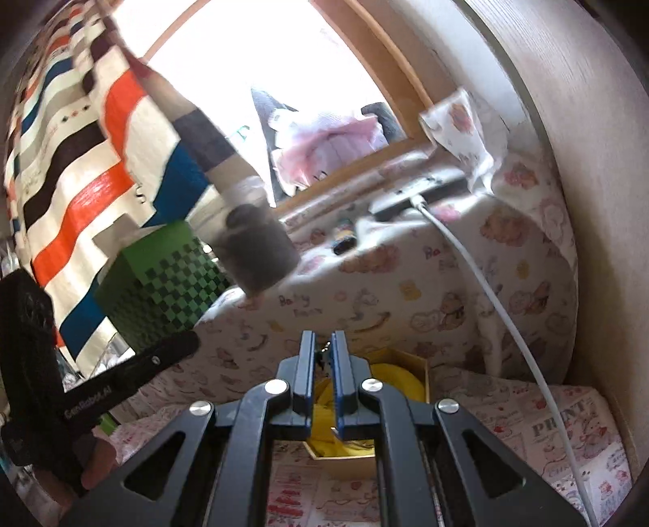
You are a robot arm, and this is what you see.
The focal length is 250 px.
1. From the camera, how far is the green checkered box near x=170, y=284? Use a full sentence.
The camera is separated from the green checkered box near x=170, y=284 by 0.269 m.
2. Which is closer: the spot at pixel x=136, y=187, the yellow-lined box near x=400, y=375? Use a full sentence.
Weighing the spot at pixel x=136, y=187 against the yellow-lined box near x=400, y=375 for camera distance, the nearer is the yellow-lined box near x=400, y=375.
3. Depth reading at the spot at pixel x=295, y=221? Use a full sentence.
The camera is separated from the spot at pixel x=295, y=221 by 0.308 m.
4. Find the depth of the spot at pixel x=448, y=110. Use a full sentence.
Measured from the camera, the spot at pixel x=448, y=110 is 0.173 m away.
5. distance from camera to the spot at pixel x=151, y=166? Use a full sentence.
The z-distance from the camera to the spot at pixel x=151, y=166 is 0.237 m.
